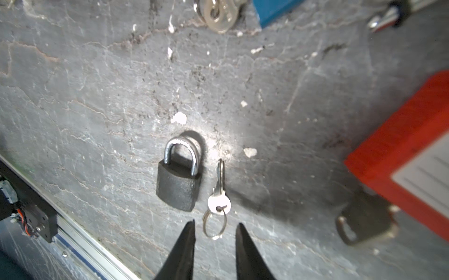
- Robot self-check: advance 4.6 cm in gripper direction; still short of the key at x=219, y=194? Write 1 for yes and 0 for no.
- 0
